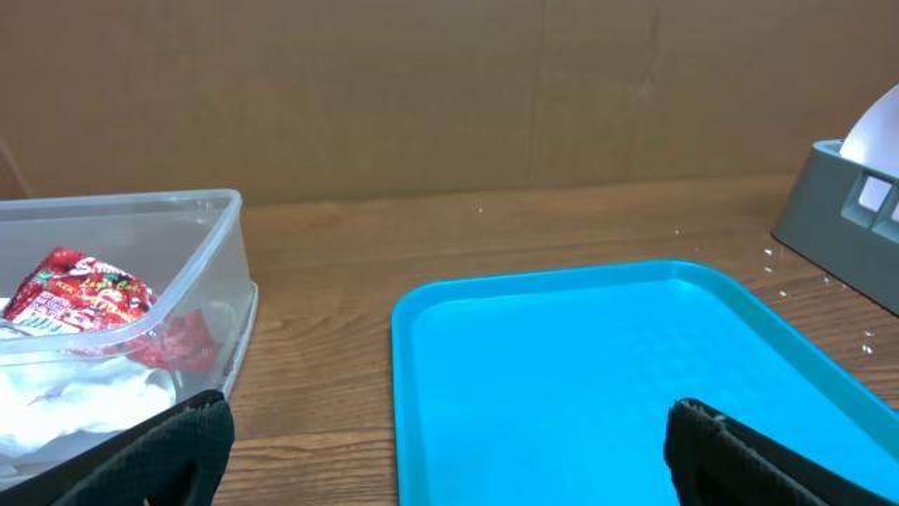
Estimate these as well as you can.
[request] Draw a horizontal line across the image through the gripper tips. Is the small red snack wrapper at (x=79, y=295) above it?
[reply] Yes.
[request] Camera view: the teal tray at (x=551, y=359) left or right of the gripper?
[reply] Pretty sure it's right.
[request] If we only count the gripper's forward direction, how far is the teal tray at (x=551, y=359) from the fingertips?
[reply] 20.2 cm forward.
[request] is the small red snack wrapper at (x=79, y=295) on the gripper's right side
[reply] No
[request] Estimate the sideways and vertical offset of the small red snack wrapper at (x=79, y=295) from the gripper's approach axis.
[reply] The gripper should go 25.5 cm left and 8.9 cm down.
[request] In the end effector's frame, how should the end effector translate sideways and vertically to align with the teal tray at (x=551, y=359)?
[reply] The sideways and vertical offset from the gripper's axis to the teal tray at (x=551, y=359) is 7.5 cm right and 14.8 cm down.
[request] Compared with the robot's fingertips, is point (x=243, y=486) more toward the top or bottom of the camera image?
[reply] Point (x=243, y=486) is nearer the bottom of the camera image than the robot's fingertips.
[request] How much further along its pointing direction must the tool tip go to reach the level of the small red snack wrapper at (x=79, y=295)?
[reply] Roughly 19.3 cm.
